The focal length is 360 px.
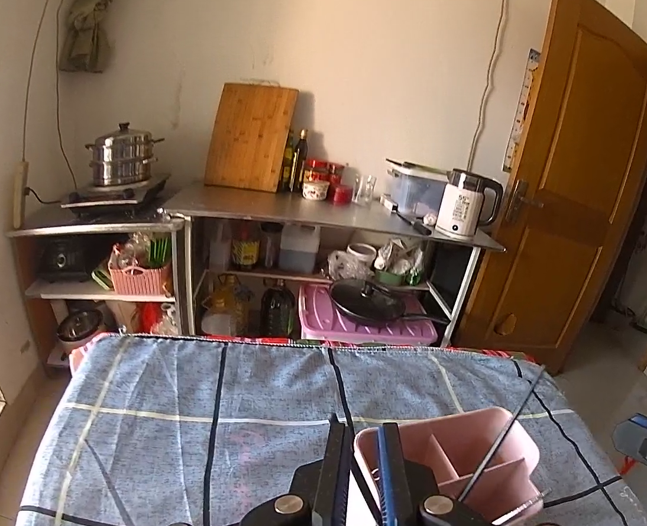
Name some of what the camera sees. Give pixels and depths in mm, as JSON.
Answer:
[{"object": "cream plaster wall", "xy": [360, 26], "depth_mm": 1324}, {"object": "blue checked tablecloth", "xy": [165, 446], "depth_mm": 341}]

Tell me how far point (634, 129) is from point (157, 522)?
2.058m

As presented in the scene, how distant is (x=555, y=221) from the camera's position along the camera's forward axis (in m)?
1.343

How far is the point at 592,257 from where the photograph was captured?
56.64 inches

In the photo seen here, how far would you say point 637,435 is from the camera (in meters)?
0.126

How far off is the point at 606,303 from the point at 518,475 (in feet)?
11.030

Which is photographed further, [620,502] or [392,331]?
[392,331]

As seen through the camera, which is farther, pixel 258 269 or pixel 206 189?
pixel 258 269

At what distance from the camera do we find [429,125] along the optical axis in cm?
151.3

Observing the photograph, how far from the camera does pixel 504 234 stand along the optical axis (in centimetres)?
135.0

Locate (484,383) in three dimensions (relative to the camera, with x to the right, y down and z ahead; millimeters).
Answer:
(254, 185, 513)

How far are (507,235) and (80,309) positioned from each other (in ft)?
5.995

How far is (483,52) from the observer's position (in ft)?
4.521

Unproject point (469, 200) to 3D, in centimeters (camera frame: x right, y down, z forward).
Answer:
(49.4, -23.1, 117.9)

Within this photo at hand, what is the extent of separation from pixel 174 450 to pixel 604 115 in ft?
5.955

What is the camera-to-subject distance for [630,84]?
1.075 meters

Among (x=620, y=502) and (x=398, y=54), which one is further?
(x=398, y=54)

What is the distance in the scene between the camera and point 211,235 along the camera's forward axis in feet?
4.706
